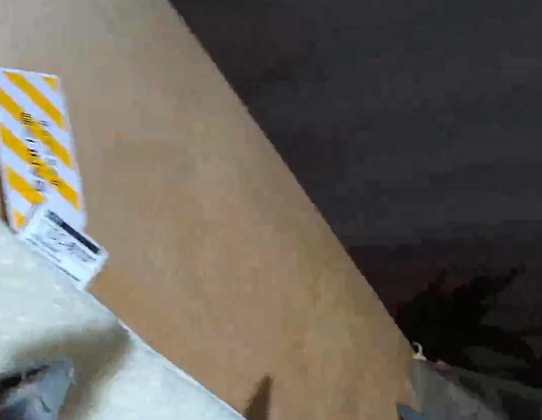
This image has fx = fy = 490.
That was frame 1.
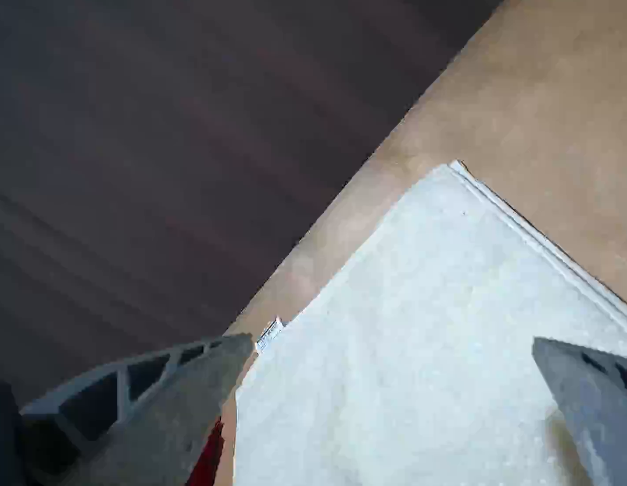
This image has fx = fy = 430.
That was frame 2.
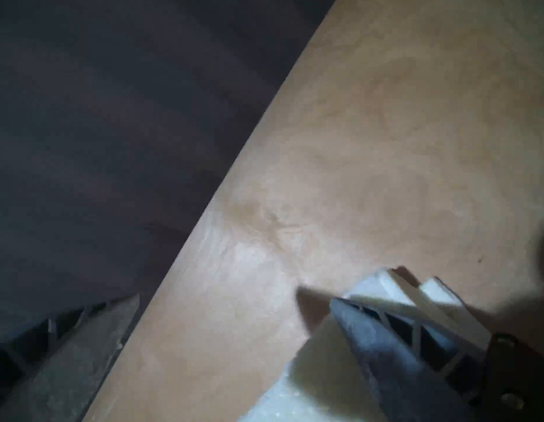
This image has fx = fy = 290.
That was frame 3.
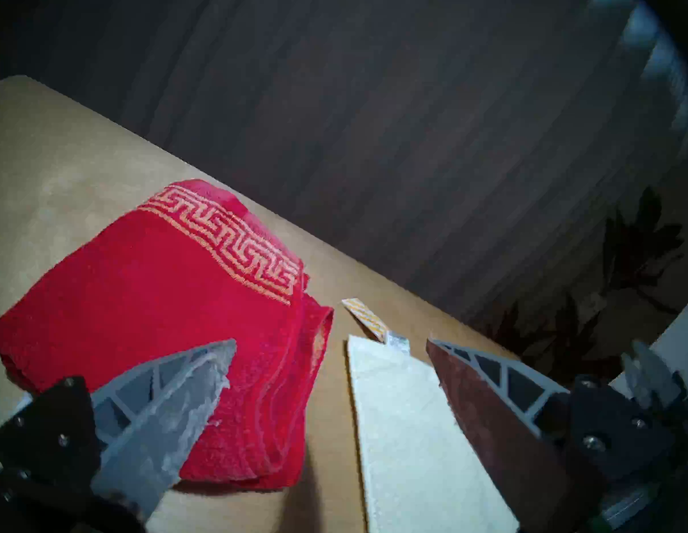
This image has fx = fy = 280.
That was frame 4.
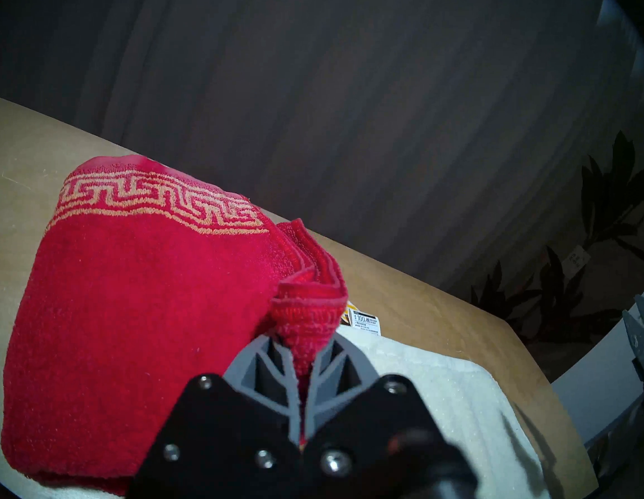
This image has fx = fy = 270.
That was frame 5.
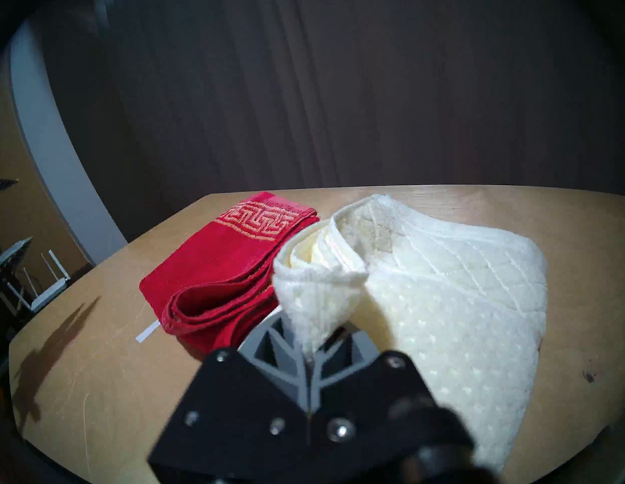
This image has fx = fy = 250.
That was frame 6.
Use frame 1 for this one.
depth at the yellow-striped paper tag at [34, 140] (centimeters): 20.3
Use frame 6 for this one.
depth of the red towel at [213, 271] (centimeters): 24.0
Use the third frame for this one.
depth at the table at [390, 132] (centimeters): 17.7
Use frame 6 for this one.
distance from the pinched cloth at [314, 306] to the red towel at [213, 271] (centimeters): 17.7
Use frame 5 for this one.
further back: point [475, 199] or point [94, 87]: point [475, 199]
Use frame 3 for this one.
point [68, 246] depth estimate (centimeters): 72.3
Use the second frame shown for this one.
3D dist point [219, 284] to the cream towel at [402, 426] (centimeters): 107.4
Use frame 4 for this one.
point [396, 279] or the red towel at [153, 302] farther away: point [396, 279]
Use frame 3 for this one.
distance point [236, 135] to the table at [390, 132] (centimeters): 70.9
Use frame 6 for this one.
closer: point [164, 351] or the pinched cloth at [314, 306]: pinched cloth at [314, 306]
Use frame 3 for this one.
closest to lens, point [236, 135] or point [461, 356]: point [461, 356]
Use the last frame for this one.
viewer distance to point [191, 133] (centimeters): 139.4
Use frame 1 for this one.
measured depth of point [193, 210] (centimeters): 28.0
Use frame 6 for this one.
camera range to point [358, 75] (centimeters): 79.3
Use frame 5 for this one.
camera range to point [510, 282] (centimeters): 131.2
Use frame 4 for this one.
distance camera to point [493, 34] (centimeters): 71.3
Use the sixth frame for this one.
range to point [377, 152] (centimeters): 92.4
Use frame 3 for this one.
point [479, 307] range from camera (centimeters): 11.4
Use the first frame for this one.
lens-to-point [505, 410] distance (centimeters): 8.2
